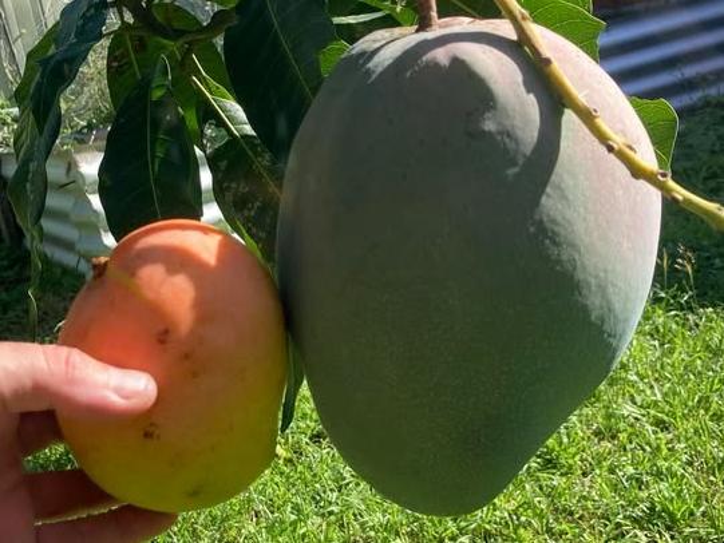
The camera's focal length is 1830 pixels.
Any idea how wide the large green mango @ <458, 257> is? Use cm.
Approx. 13.0 centimetres.

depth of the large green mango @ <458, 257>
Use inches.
Approx. 24.2 inches.

